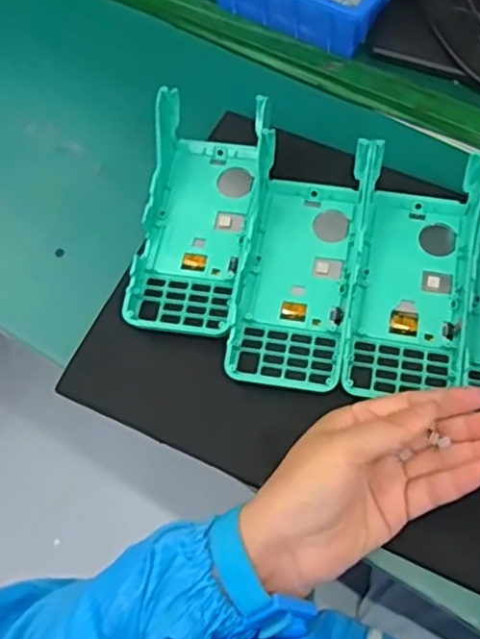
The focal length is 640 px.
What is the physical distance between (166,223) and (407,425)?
22.4 centimetres

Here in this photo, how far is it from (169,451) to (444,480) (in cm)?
94.2

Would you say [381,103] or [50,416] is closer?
[381,103]

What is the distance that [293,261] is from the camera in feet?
1.464

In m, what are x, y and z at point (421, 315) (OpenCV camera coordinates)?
(0.122, -0.003, 0.423)

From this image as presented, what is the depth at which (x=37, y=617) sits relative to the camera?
1.288ft

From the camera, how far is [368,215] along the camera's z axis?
0.447m

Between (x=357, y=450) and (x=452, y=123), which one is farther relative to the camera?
(x=452, y=123)

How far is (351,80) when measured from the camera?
0.504 meters

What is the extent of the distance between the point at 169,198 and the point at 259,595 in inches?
10.75

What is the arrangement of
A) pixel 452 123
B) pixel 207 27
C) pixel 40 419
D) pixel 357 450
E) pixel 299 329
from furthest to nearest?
1. pixel 40 419
2. pixel 207 27
3. pixel 452 123
4. pixel 299 329
5. pixel 357 450

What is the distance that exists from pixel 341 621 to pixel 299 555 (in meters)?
0.080

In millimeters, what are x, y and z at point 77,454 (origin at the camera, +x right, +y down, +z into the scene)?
(-294, 243, 1230)

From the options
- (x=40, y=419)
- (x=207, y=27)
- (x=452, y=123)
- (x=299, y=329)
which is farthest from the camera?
(x=40, y=419)

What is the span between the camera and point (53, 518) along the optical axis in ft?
3.960

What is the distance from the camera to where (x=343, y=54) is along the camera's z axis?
0.503 metres

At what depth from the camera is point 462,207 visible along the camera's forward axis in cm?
44.5

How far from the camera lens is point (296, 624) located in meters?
0.342

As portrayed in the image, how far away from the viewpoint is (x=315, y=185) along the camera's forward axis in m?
0.463

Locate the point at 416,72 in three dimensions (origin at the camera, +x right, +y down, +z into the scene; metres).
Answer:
(0.140, -0.197, 0.491)

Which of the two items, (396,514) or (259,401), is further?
(259,401)

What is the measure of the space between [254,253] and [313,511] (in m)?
0.185

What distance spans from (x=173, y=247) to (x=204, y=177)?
6.2cm
